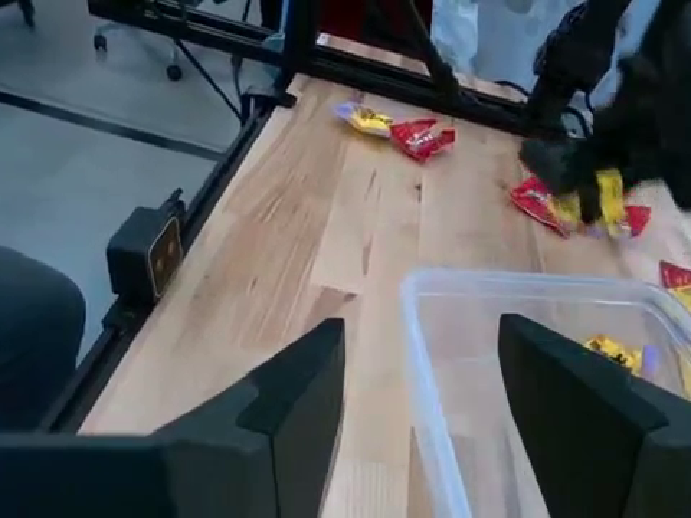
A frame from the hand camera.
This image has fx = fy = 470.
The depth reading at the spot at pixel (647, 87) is 286 mm.
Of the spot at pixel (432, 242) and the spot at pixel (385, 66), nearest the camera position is the spot at pixel (432, 242).
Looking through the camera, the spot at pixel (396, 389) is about 316 mm away.
